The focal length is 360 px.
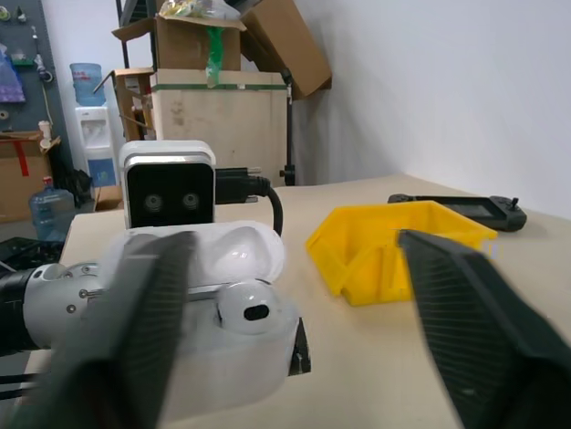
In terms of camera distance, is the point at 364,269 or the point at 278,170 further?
the point at 278,170

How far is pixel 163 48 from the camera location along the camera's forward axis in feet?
3.32

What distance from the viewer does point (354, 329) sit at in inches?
13.91

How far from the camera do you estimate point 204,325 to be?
0.353 ft

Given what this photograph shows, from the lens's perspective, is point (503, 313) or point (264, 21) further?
point (264, 21)

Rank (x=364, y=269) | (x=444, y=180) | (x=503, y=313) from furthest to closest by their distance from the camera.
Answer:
(x=444, y=180) > (x=364, y=269) > (x=503, y=313)

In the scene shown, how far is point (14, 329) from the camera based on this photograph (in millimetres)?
210

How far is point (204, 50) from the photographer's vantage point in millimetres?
1062

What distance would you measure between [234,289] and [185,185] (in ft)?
0.30

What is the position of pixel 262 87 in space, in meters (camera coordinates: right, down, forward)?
(-0.074, -0.405, 1.144)

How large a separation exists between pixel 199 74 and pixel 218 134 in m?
0.18

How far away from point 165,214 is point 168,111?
94.3 cm

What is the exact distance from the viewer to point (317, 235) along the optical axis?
46.6 cm

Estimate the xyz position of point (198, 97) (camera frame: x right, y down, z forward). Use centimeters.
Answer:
(-25.9, -34.9, 106.7)

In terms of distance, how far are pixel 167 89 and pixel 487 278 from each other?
1.09m

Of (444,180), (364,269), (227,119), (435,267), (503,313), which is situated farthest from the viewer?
(227,119)

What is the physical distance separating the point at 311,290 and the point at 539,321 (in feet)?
1.20

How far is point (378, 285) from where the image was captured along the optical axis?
1.257ft

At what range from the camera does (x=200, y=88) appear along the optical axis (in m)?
1.06

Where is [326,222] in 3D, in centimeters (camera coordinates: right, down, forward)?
(5.2, 1.0, 46.9)

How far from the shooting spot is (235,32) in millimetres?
1086

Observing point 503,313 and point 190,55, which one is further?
point 190,55

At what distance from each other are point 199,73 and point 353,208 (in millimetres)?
787
